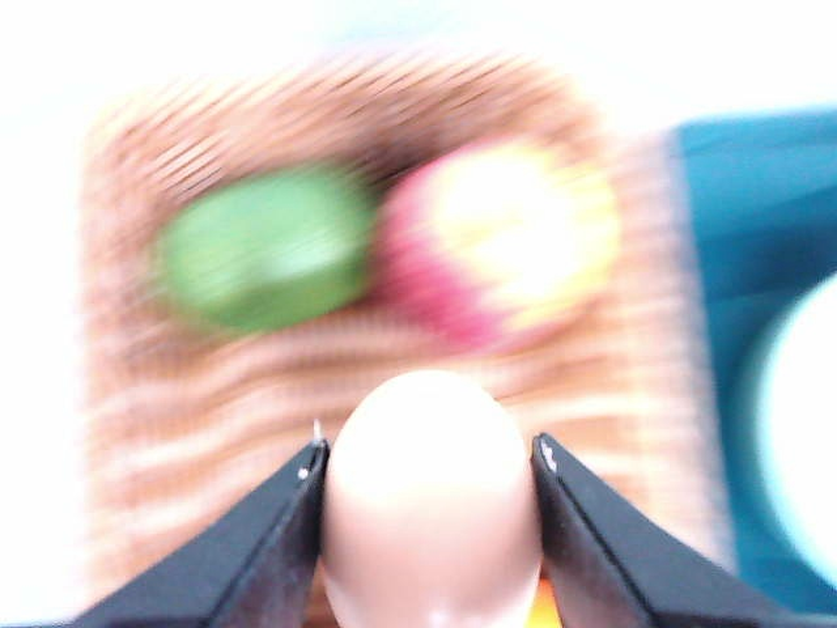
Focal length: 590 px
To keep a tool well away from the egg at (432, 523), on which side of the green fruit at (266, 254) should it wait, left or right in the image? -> Left
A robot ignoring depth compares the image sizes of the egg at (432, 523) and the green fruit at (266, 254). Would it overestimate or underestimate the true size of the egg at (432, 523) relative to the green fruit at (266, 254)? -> Overestimate
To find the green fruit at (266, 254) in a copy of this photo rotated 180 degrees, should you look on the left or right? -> Right
